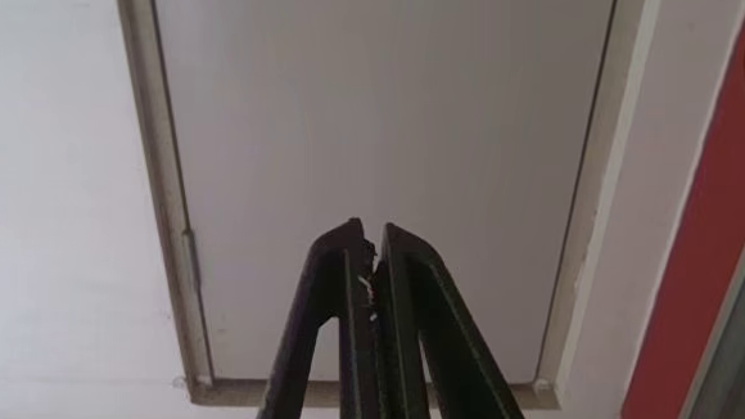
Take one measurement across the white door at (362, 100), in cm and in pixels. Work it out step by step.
True size ≈ 50.5 cm
Edges: (167, 100), (592, 100)
Size in the image = 592 - 167 = 425 px
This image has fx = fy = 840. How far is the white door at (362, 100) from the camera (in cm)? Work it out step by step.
Depth = focal length * true size / size in the image = 840 * 50.5 / 425 = 99.8 cm
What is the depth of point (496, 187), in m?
1.069
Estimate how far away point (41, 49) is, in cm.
95.0
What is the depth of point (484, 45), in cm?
94.6
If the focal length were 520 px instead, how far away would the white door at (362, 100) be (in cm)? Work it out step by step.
Depth = focal length * true size / size in the image = 520 * 50.5 / 425 = 61.8 cm
